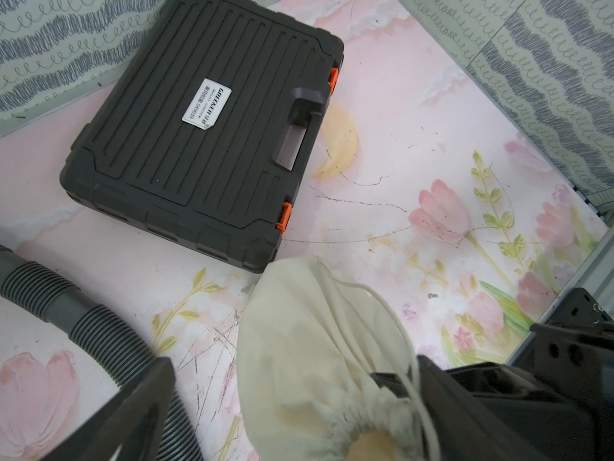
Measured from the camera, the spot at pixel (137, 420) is 0.07 metres away.
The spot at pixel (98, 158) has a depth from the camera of 0.29 metres.
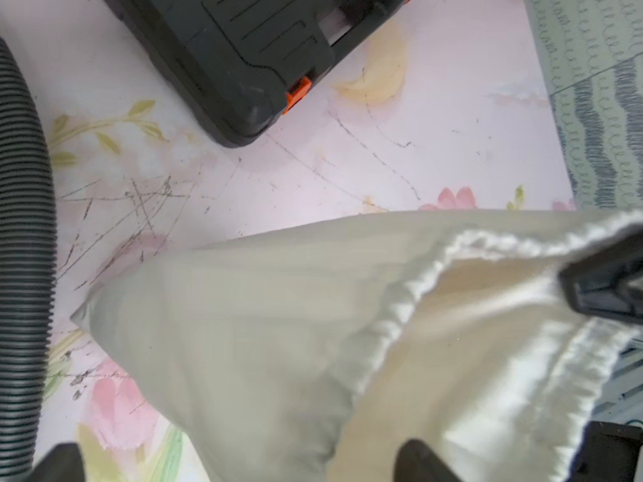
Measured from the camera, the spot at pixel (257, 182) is 0.43 metres away.
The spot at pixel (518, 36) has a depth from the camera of 0.72 metres.
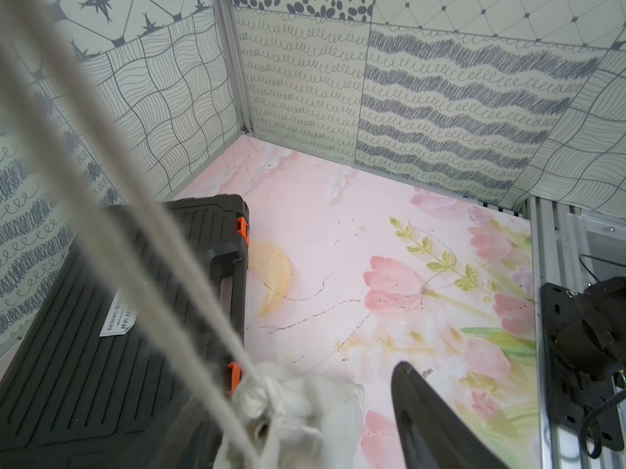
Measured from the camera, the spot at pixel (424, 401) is 0.08 metres away.
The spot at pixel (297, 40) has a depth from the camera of 0.57 metres.
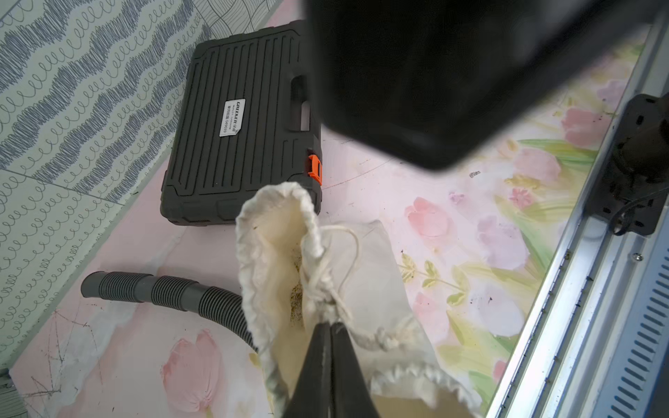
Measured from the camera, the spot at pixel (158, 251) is 0.47 metres away.
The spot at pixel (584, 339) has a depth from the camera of 0.30 metres.
